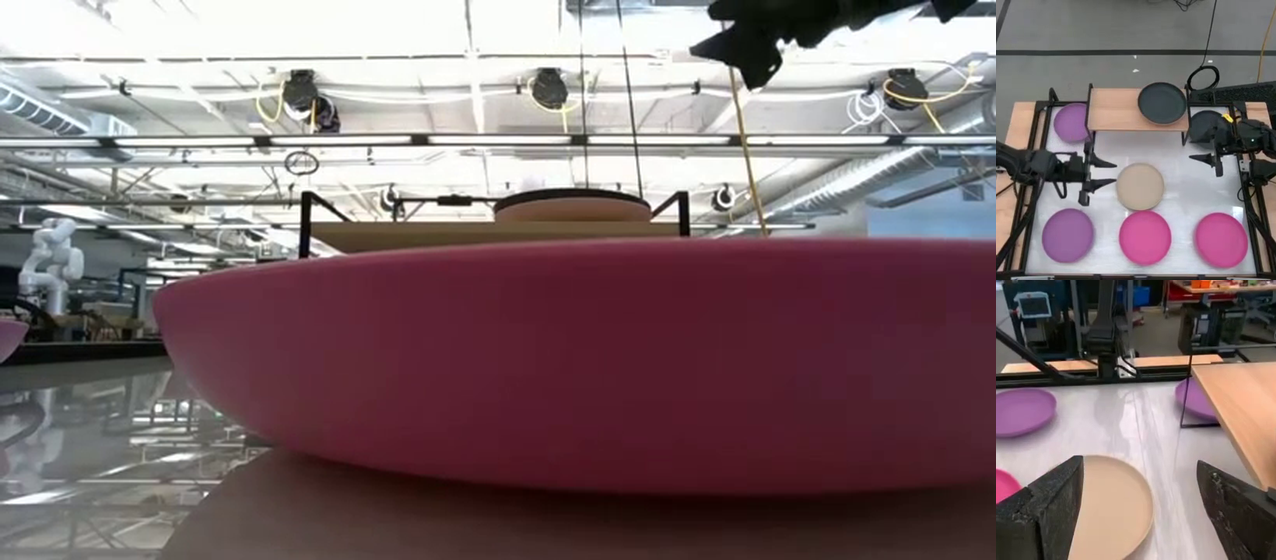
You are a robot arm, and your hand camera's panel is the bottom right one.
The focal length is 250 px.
Operator: Robot self-check: advance 15 centimetres in gripper direction; still short of the beige plate near [1111, 505]?
Robot: yes
Operator: Please say whether the beige plate near [1111, 505] lies to the right of the robot's hand.
Robot: no
Operator: What's the image-vertical offset of the beige plate near [1111, 505] from the gripper's line in the wrist camera? I need it in centimetres.
Robot: down 20.8 centimetres
